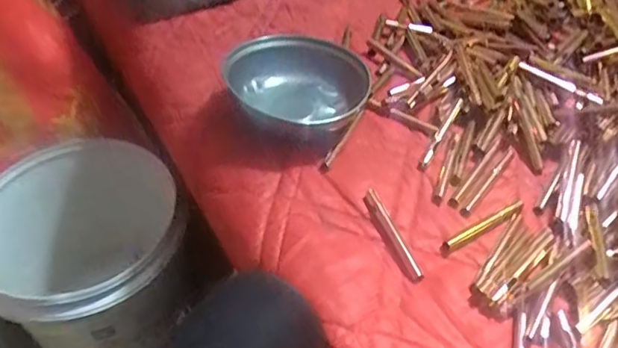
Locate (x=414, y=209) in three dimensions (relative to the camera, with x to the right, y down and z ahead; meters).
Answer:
(0.092, 0.031, 0.480)

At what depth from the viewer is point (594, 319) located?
402 millimetres

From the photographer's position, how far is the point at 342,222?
18.19 inches

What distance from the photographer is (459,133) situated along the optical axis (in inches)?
20.97

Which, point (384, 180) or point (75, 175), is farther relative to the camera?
point (75, 175)

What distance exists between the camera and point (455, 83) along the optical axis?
574 millimetres

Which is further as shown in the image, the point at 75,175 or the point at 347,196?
the point at 75,175

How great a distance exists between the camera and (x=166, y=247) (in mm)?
642

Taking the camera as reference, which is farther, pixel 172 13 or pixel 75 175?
pixel 75 175

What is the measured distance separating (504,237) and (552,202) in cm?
6.8

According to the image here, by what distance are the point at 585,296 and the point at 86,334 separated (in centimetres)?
56.6

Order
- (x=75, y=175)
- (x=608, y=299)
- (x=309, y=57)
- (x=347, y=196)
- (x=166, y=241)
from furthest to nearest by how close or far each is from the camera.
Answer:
(x=75, y=175) → (x=166, y=241) → (x=309, y=57) → (x=347, y=196) → (x=608, y=299)

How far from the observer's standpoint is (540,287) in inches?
16.12

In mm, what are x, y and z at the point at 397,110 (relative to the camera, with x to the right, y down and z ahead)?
(89, -64, 553)

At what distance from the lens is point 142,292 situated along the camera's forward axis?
2.126ft

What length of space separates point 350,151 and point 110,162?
451 mm

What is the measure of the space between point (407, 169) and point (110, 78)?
1.743ft

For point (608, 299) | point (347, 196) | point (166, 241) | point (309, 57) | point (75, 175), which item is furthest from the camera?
point (75, 175)

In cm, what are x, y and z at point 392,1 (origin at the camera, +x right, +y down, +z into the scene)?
(10.8, -22.1, 70.7)

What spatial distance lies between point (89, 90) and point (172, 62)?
0.817 ft

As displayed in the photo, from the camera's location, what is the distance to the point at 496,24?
0.662 metres

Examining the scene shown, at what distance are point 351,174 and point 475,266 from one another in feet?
0.442

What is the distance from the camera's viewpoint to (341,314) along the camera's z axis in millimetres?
394
